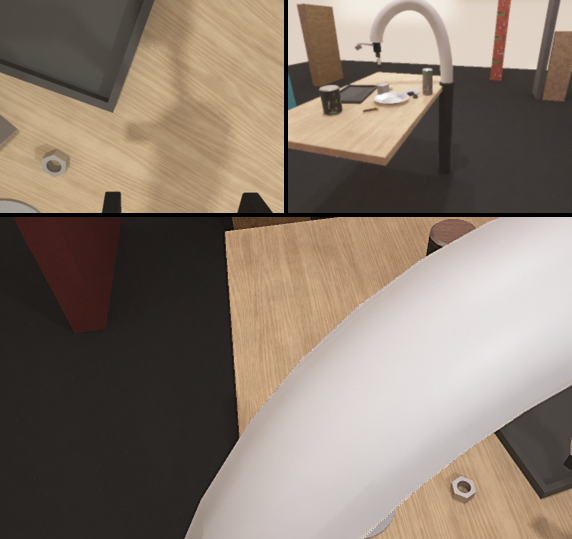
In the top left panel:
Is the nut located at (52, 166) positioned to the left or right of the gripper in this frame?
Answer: left
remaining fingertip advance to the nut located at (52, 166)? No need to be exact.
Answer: 112 mm
